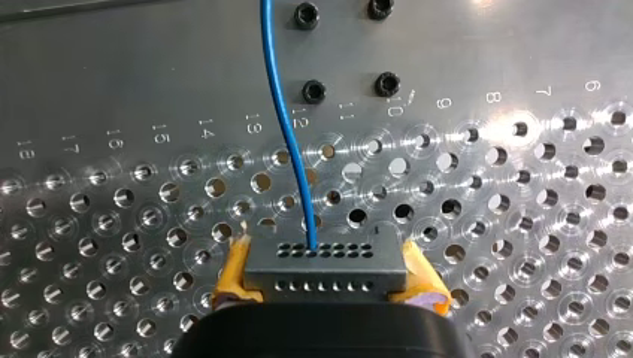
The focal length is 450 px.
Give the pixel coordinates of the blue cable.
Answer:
[287,127]

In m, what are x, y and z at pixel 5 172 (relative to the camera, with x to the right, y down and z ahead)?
(-0.137, -0.008, 0.197)

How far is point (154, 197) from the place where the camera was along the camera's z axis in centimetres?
19.7

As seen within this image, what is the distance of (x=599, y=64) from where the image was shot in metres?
0.18

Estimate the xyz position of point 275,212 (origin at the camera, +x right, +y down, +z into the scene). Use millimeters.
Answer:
(-19, 9, 196)

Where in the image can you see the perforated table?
(523, 224)

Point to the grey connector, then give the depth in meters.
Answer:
[326,257], 0.114 meters

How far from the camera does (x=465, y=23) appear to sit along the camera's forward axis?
18.2 cm

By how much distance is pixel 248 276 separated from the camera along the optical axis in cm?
11.2

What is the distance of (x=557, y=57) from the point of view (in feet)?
0.60

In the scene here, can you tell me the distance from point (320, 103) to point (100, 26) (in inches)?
3.79

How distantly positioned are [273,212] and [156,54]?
0.08 metres

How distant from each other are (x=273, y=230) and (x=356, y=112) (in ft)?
0.20

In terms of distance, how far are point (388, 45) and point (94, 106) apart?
126 mm

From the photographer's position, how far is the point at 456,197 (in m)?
0.19

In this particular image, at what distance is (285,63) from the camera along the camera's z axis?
18.7 cm

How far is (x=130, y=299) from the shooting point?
0.20 metres
